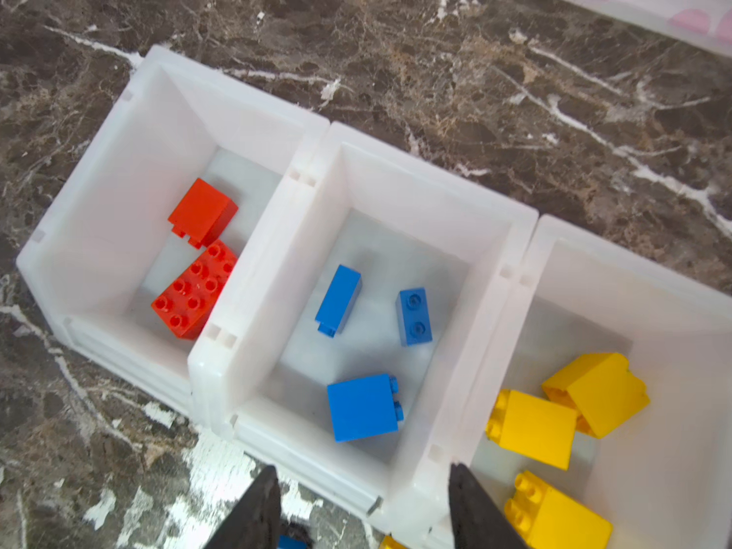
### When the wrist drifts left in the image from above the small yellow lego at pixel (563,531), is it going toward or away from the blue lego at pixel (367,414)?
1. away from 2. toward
2.

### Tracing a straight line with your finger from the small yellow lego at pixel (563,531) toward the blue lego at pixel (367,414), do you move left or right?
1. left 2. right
1.

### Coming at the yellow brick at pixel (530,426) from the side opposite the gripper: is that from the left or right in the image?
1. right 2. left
1.

